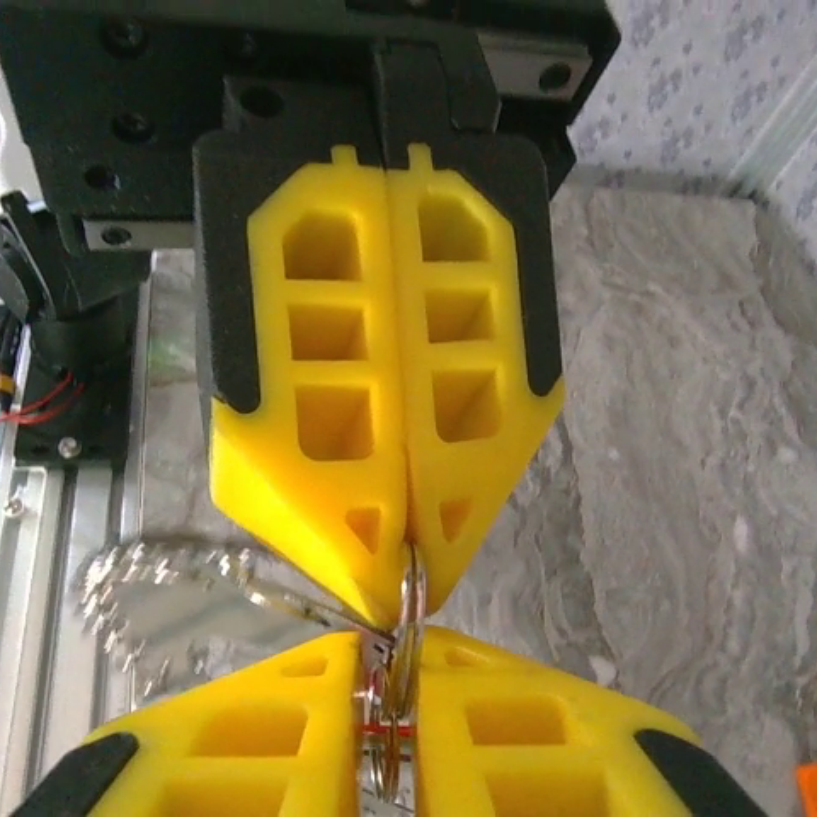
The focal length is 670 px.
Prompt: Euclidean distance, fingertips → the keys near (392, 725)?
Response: 1.0cm

